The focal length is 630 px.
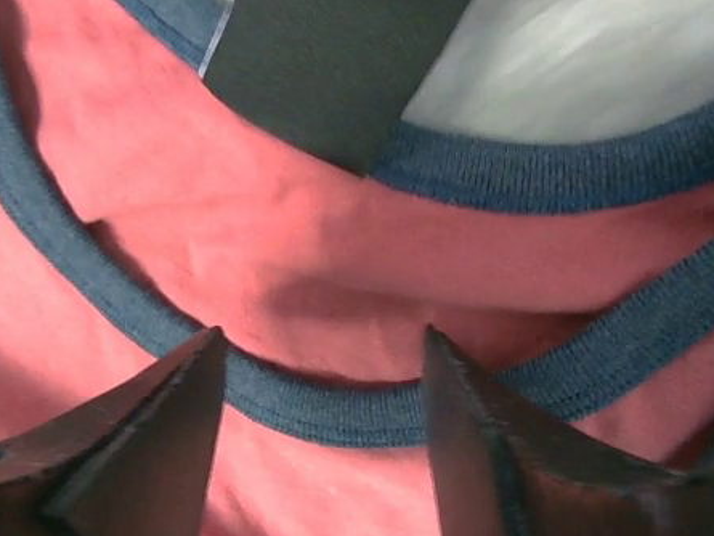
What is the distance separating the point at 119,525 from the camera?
82mm

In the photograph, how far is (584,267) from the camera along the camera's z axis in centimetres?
13.7

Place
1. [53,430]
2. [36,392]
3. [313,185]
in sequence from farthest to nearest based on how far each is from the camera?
[36,392] → [313,185] → [53,430]

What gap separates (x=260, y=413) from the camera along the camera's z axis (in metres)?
0.17

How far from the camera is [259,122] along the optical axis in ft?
0.45

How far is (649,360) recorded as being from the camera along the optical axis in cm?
13.7

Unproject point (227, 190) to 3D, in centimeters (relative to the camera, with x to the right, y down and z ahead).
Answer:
(-3.1, -1.9, 15.1)

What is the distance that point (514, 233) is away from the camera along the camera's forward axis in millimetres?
138

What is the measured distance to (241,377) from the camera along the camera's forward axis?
0.556 ft

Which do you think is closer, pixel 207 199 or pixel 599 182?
pixel 599 182

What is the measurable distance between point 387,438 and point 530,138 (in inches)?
3.22

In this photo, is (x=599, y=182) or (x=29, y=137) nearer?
(x=599, y=182)

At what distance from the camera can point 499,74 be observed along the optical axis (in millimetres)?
127

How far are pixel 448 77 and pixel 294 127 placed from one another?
0.111 ft

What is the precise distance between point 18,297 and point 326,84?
11.5 cm

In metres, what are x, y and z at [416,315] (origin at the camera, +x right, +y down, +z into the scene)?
(0.014, 0.011, 0.152)

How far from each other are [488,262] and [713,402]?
5.8 centimetres

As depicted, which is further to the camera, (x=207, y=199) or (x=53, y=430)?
(x=207, y=199)

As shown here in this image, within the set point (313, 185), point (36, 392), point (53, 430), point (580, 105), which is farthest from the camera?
point (36, 392)

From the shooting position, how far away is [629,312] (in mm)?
136

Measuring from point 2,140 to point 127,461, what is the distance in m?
0.12

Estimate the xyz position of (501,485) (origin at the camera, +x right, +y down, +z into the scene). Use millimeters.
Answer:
(17, 25, 74)

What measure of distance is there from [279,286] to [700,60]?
10.2 centimetres
